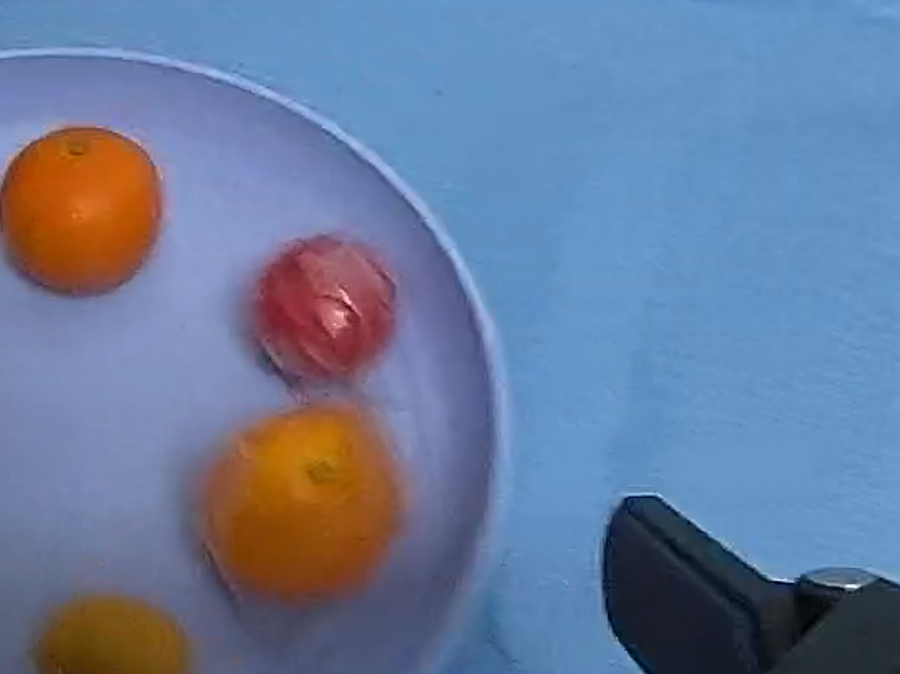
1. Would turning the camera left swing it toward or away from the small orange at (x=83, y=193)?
toward
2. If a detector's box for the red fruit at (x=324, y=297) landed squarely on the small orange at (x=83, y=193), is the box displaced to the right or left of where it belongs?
left
